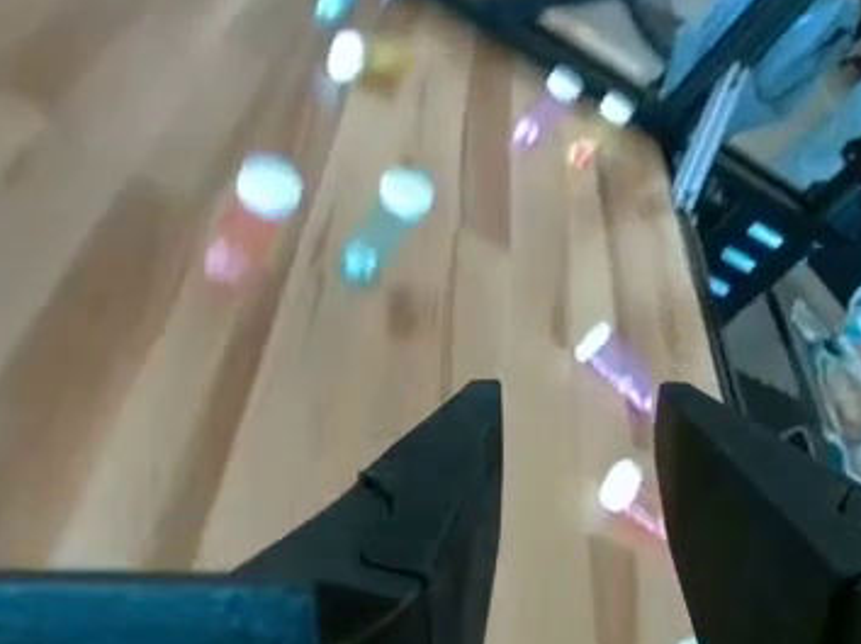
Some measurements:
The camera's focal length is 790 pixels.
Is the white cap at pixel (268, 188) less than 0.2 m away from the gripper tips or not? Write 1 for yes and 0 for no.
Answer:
0
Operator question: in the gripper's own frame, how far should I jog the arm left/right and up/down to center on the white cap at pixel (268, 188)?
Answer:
left: 0.119 m; down: 0.021 m
